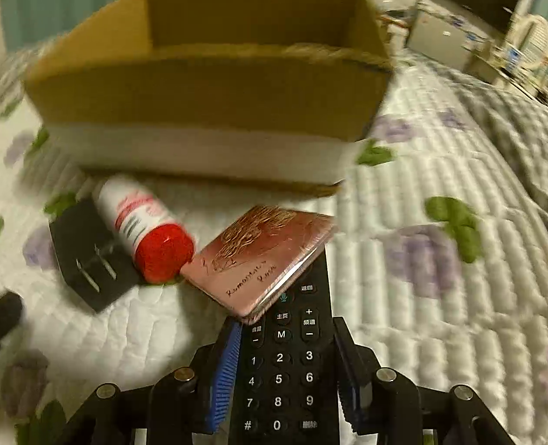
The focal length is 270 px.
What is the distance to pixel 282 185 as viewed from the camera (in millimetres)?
180

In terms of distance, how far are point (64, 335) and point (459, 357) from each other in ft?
0.721

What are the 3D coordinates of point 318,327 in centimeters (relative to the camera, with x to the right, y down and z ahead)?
(1.7, 4.1, 9.8)

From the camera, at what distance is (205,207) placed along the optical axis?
0.590 ft

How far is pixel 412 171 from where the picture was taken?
0.580 ft

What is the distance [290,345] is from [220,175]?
0.387 feet

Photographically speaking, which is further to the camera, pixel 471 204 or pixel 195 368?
pixel 471 204

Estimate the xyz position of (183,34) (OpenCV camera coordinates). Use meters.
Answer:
(-0.101, -0.214, 0.234)

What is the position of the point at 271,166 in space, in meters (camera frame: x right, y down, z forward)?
(-0.001, -0.034, 0.160)

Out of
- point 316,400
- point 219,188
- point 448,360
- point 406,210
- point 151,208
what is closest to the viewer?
point 316,400

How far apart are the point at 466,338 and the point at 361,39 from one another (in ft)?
0.747

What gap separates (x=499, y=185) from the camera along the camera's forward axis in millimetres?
154

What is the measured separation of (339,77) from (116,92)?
0.108 metres

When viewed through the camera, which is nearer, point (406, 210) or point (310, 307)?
point (310, 307)

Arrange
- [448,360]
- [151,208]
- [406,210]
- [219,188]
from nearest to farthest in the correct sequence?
1. [448,360]
2. [151,208]
3. [406,210]
4. [219,188]

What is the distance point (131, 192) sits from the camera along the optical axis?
14.3cm

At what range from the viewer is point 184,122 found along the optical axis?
0.130 metres

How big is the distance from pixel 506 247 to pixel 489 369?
8.1cm

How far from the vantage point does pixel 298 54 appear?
93mm

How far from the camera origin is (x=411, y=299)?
130 mm

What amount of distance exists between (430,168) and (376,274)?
0.098 meters

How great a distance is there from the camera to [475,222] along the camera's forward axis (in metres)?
0.142

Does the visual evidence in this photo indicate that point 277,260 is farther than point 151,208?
No
